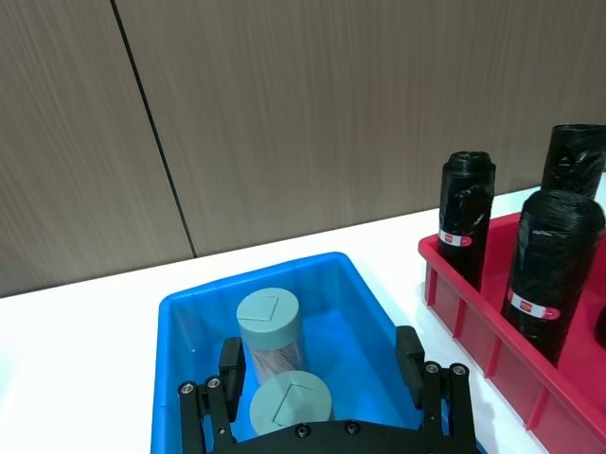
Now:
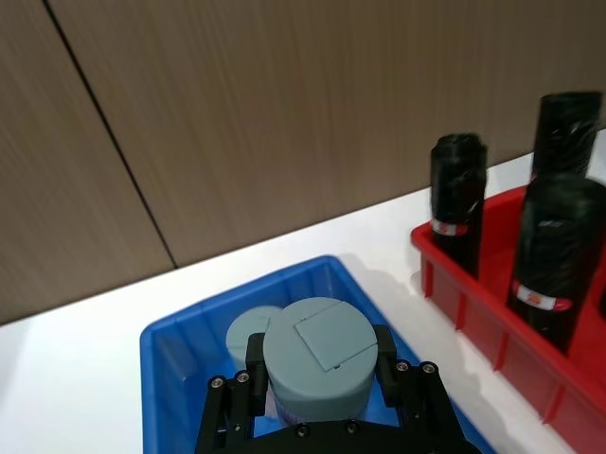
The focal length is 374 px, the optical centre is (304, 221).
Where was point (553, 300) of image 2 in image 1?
[543, 309]
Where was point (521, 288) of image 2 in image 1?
[514, 296]
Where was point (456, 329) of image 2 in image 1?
[453, 337]
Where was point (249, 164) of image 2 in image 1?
[274, 165]
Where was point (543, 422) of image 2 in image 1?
[527, 429]
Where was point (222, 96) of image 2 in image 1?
[256, 101]
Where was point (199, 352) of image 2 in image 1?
[209, 330]
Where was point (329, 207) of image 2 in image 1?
[345, 215]
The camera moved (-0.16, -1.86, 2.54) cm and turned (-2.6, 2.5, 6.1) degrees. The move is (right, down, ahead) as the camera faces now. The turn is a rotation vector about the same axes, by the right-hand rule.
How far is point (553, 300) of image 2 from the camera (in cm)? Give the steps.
In image 1: (543, 309)
Lens distortion: small
Without the rotation = (543, 309) rotated by (2.6, -2.5, -6.1) degrees = (526, 265)
Parallax in y = 265 − 300 = -35 px
Pixels from centre = 265 − 221 = 44 px
Depth = (focal length × move down − pixels from centre × move ahead) ÷ parallax = (374 × (-1.86) − 44 × 2.54) ÷ (-35) = (-695.64 − 111.76) ÷ (-35) = -807.4 ÷ (-35) = 23.1 cm
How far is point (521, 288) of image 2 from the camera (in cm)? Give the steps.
In image 1: (514, 296)
Lens distortion: small
Without the rotation = (514, 296) rotated by (2.6, -2.5, -6.1) degrees = (497, 256)
Parallax in y = 256 − 288 = -32 px
Pixels from centre = 256 − 221 = 35 px
Depth = (focal length × move down − pixels from centre × move ahead) ÷ parallax = (374 × (-1.86) − 35 × 2.54) ÷ (-32) = (-695.64 − 88.9) ÷ (-32) = -784.54 ÷ (-32) = 24.5 cm
